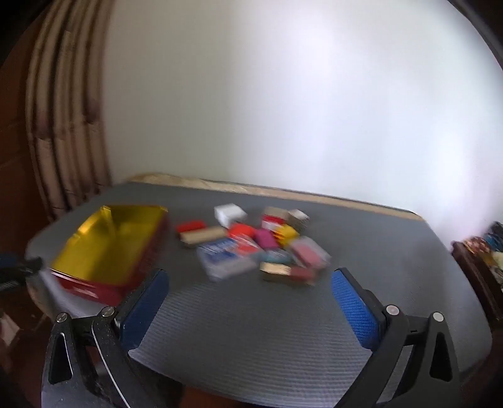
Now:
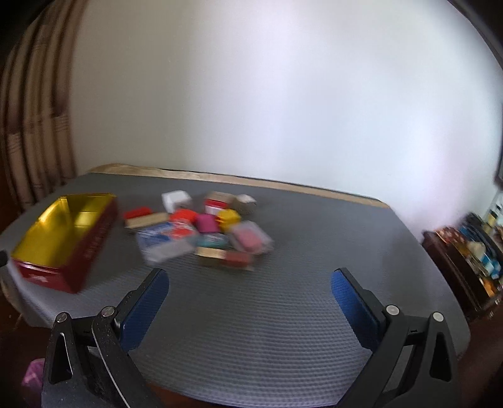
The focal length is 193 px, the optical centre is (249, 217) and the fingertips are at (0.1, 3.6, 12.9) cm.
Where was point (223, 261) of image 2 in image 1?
[287, 277]
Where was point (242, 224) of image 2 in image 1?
[300, 240]
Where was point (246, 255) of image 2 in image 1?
[307, 270]
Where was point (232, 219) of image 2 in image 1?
[290, 235]
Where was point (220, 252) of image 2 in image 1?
[284, 267]
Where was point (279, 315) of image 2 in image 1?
[340, 326]
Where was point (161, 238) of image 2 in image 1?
[226, 255]
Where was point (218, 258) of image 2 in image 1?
[283, 274]
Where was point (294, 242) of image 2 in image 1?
[345, 257]
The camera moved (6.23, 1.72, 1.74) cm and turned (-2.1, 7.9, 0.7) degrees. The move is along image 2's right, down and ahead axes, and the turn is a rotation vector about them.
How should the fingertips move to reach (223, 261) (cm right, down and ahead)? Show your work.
Same point in image 1: (287, 277)
Lens distortion: too large to triangulate
Estimated depth ≈ 28.7 cm
Right of the camera ≈ -3.9 cm
Down from the camera ≈ 6.8 cm
Offset = (right, down, depth) − fingertips = (-3.9, 6.8, 28.7) − (0.1, 3.6, 12.9) = (-4.0, 3.2, 15.8) cm
If I closed now, would that point be between the fingertips? no
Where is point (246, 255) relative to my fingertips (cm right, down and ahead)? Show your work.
Same point in image 1: (307, 270)
Lens distortion: too large to triangulate
Estimated depth ≈ 29.9 cm
Right of the camera = (x − centre x) × depth / focal length = (246 − 249) × 29.9 / 193 = -0.5 cm
Down from the camera = (y − centre y) × depth / focal length = (255 − 217) × 29.9 / 193 = 5.9 cm
Offset = (right, down, depth) − fingertips = (-0.5, 5.9, 29.9) − (0.1, 3.6, 12.9) = (-0.6, 2.3, 17.0) cm
If I closed now, would that point be between the fingertips? no
